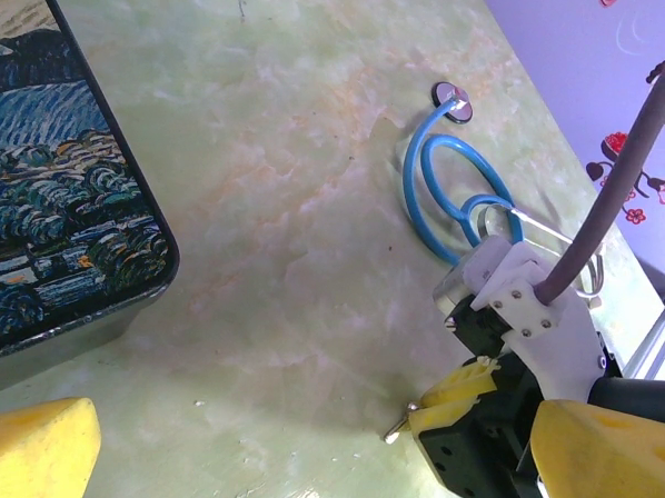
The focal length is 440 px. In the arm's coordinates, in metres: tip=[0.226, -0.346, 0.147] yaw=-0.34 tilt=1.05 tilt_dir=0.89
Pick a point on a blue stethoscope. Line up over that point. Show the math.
Blue stethoscope: at (434, 178)
Spot straight below the gripper: (169, 428)
Offset right in the picture ≈ 0.169 m
Offset up in the picture ≈ 0.187 m
Picture right, in the arm's axes = (cos(yaw), sin(yaw)) = (cos(-0.34), sin(-0.34)) = (0.943, -0.333)
Picture up, in the arm's axes = (-sin(yaw), cos(yaw)) = (0.333, 0.943)
Move = offset right · picture right + offset up · picture up = 0.169 · (0.943, -0.333) + 0.187 · (0.333, 0.943) = (0.222, 0.120) m
Target = tip + move = (0.226, -0.346) + (0.222, 0.120) = (0.448, -0.226) m
Distance to move = √(0.222² + 0.120²) = 0.252 m
Lined up to begin with (within 0.02 m)? 0.252 ≥ 0.02, so no
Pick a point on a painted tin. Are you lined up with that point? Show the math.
Painted tin: at (43, 181)
Spot straight below the gripper: (169, 428)
Offset right in the picture ≈ -0.067 m
Offset up in the picture ≈ 0.059 m
Picture right, in the arm's axes = (cos(yaw), sin(yaw)) = (cos(-0.34), sin(-0.34)) = (0.943, -0.333)
Picture up, in the arm's axes = (-sin(yaw), cos(yaw)) = (0.333, 0.943)
Move = offset right · picture right + offset up · picture up = -0.067 · (0.943, -0.333) + 0.059 · (0.333, 0.943) = (-0.044, 0.078) m
Target = tip + move = (0.226, -0.346) + (-0.044, 0.078) = (0.182, -0.268) m
Distance to move = √((-0.044)² + 0.078²) = 0.090 m
Lined up (within 0.02 m)? 0.090 ≥ 0.02, so no
